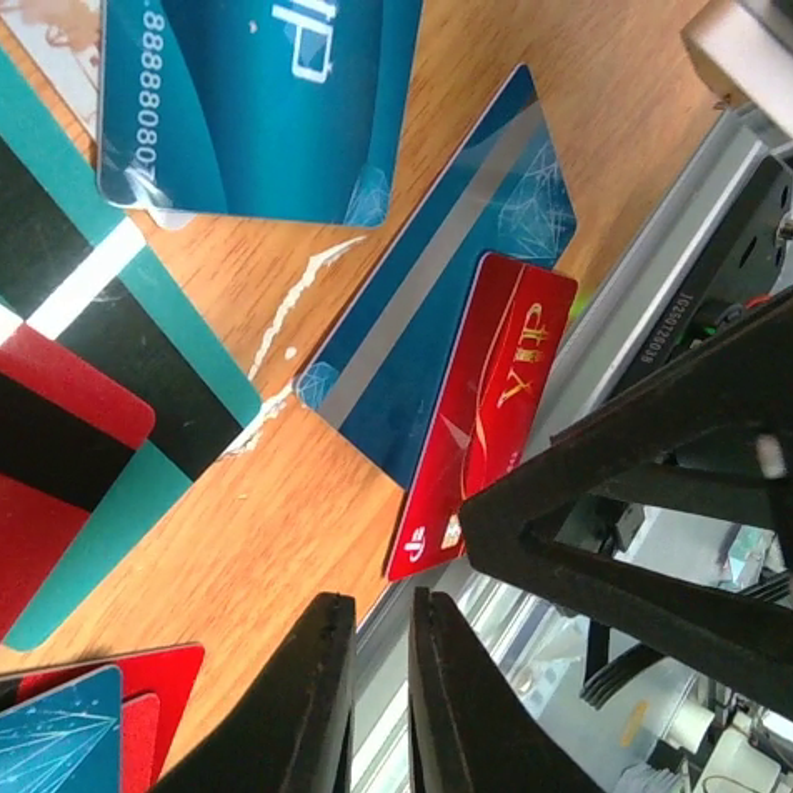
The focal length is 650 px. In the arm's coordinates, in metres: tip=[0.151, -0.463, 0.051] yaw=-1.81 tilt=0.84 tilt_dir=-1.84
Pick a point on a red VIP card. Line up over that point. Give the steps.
Red VIP card: at (518, 309)
Where the gripper would land: (226, 515)
Offset right in the image ≈ 0.089 m
Offset up in the image ≈ 0.018 m
Image right, in the arm's axes = (cos(yaw), sin(yaw)) = (cos(-1.81), sin(-1.81)) = (-0.237, -0.972)
Image up, in the arm's axes = (-sin(yaw), cos(yaw)) = (0.972, -0.237)
Move = offset right · image right + offset up · image up = 0.089 · (-0.237, -0.972) + 0.018 · (0.972, -0.237) = (-0.004, -0.091) m
Goal = tip + move = (0.151, -0.463) + (-0.004, -0.091) = (0.147, -0.554) m
Distance to move = √((-0.004)² + (-0.091)²) = 0.091 m
Already lined up (within 0.02 m)? 0.091 ≥ 0.02, so no
